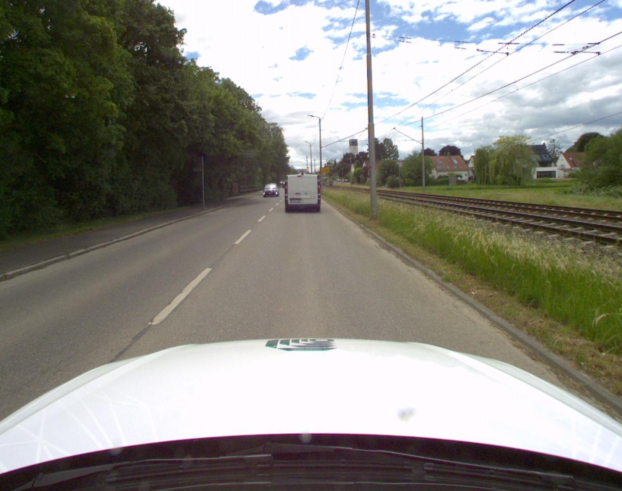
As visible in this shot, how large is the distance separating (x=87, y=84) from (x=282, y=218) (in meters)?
9.36

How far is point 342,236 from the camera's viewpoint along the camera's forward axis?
39.5 ft

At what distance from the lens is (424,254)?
8.34 metres

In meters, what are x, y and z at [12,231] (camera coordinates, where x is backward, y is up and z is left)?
(-15.10, 0.50, 11.06)

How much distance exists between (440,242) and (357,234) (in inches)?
170

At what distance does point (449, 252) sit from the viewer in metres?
7.78

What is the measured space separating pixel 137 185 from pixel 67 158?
6062 millimetres

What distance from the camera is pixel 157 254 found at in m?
9.54

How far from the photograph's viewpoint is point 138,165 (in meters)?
21.4

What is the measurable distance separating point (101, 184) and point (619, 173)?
4631 centimetres

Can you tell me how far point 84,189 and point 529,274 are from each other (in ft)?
59.0

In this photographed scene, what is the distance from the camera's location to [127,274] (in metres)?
7.51

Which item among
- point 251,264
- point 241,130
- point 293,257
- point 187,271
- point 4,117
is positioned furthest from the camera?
point 241,130

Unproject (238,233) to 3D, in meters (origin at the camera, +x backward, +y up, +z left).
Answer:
(-13.03, 0.40, 2.30)

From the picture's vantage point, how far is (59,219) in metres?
16.1

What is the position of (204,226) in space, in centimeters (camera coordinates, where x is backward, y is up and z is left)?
(-1579, 74, 408)

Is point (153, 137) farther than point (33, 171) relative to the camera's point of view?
Yes

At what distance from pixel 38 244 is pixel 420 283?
34.2 ft

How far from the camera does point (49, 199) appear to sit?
15.0m

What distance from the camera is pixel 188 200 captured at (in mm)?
33945

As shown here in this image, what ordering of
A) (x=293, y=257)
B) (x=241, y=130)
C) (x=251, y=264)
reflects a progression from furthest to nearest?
1. (x=241, y=130)
2. (x=293, y=257)
3. (x=251, y=264)

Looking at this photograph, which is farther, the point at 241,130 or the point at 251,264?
the point at 241,130

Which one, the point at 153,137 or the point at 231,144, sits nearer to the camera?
the point at 153,137
